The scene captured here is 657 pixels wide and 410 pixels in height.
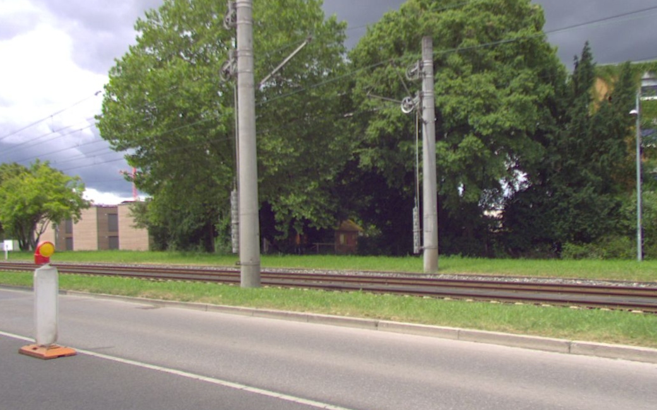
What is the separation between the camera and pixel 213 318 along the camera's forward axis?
38.7 ft

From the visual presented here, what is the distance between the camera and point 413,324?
31.3 feet

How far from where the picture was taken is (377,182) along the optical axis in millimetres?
37643

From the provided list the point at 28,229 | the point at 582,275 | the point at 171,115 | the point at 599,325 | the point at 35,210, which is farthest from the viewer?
the point at 28,229

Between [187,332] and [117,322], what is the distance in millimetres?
2226

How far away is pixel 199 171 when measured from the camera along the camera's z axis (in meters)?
41.3

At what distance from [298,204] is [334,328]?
24276mm

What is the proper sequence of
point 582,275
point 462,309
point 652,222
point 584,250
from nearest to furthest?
point 462,309 → point 582,275 → point 652,222 → point 584,250

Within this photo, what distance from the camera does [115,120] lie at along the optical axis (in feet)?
116

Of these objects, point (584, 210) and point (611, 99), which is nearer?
point (584, 210)

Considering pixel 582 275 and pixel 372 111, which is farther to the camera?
pixel 372 111

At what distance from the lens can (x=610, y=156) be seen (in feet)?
98.9

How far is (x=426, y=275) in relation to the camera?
853 inches

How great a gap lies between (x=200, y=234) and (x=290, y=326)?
4412 centimetres

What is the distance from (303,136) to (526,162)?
12.0 metres

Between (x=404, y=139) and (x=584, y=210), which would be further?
(x=404, y=139)

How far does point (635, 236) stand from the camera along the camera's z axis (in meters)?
30.5

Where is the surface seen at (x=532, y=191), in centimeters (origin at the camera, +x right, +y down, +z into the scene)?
(1043, -67, 3219)

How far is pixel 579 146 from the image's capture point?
3019 cm

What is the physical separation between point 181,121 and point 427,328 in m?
29.1

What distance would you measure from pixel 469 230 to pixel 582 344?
92.8 feet

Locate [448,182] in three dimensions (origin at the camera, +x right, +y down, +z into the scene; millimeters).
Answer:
(5729, -1018, 30083)

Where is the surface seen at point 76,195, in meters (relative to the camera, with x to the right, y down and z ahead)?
(-21.86, -0.78, 55.09)
